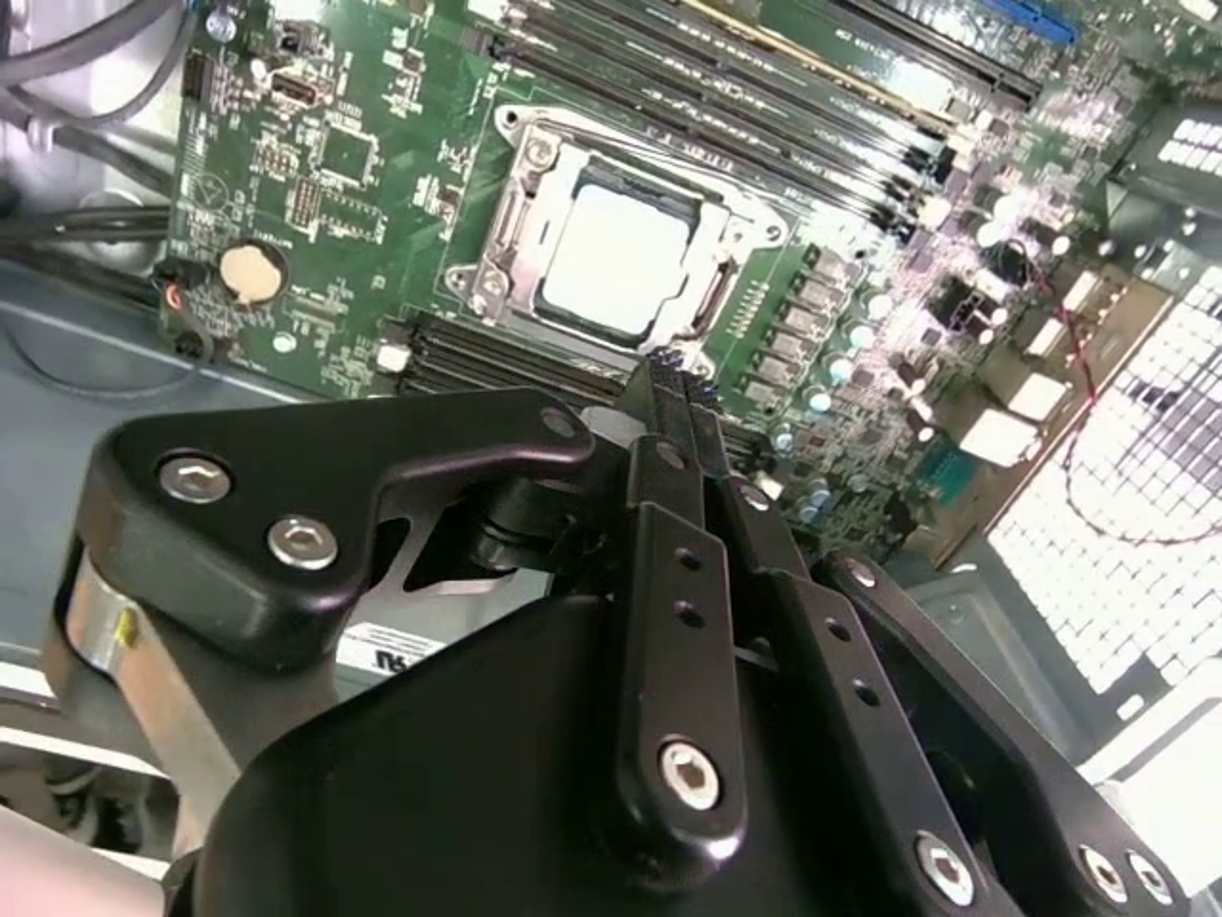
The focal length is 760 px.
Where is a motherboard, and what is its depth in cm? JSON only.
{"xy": [833, 201], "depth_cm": 24.9}
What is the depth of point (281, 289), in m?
0.265
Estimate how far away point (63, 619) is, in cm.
7.9
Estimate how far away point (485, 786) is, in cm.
6.2
